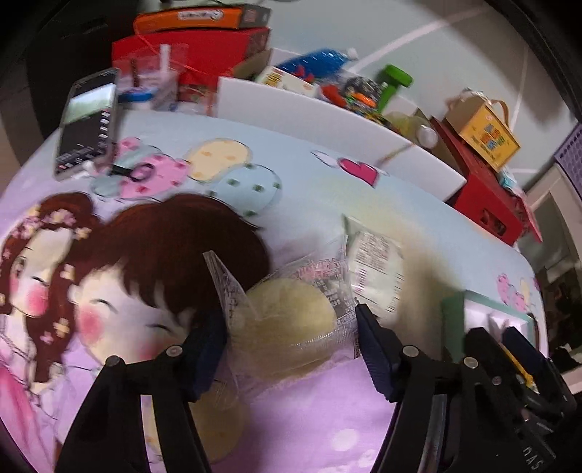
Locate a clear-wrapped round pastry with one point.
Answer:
(291, 317)

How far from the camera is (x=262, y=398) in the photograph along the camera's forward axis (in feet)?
0.368

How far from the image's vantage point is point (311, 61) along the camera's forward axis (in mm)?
346

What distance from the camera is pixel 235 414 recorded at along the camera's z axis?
0.103 meters

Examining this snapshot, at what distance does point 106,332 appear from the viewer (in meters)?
0.097

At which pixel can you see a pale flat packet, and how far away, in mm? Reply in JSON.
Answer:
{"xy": [375, 269], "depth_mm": 160}

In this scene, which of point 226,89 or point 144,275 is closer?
point 144,275

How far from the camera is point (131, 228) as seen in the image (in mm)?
136

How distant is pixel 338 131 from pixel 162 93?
0.293m

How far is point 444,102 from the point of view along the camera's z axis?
392 mm

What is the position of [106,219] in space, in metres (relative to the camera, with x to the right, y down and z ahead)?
(-0.144, -0.024, 0.131)

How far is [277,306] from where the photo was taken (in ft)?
0.346

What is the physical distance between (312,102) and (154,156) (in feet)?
0.635

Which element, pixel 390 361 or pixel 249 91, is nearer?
pixel 390 361

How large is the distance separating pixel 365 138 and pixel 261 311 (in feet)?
0.871

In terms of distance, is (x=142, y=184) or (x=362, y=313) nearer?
(x=362, y=313)

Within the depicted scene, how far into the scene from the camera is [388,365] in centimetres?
6.8

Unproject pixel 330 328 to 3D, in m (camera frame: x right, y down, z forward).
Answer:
(0.020, 0.037, 0.102)

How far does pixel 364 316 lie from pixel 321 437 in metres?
0.091
